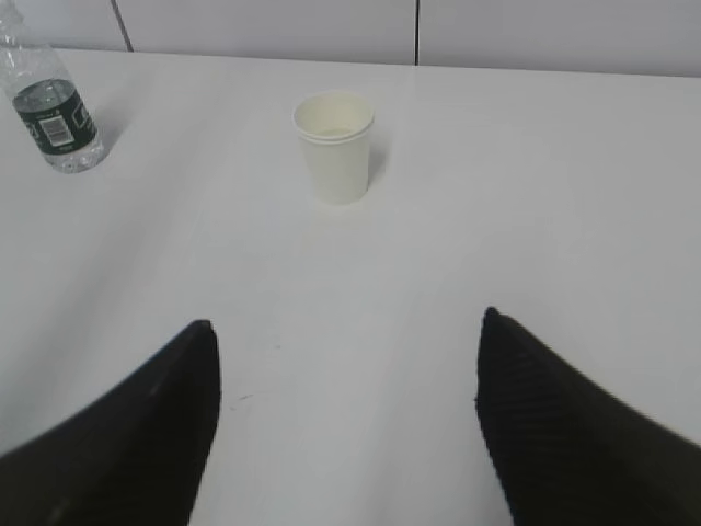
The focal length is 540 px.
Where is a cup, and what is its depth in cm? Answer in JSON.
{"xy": [335, 147], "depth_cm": 45.8}
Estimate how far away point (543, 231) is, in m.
0.476
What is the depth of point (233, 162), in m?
0.572
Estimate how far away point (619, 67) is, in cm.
66.5
